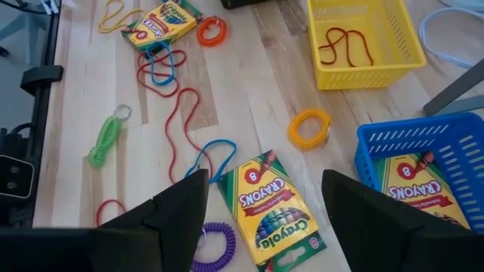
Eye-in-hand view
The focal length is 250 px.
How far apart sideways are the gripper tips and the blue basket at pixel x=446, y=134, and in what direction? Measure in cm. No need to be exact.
right: 20 cm

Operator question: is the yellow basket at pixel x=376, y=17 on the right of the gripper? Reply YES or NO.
YES

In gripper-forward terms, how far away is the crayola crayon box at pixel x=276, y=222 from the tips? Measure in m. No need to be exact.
0.11 m

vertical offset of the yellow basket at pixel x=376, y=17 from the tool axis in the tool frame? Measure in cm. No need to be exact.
up: 9 cm

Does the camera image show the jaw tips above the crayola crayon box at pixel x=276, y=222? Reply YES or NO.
YES

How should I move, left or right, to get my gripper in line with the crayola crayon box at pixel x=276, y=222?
right

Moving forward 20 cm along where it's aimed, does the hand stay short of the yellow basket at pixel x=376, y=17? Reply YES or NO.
YES

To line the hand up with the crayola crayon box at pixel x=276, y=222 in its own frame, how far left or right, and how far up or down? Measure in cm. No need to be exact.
right: 2 cm / down: 11 cm

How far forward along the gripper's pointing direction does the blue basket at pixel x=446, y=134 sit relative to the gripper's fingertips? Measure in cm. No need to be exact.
13 cm

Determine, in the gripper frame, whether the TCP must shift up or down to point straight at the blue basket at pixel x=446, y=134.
down

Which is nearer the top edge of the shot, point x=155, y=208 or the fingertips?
the fingertips

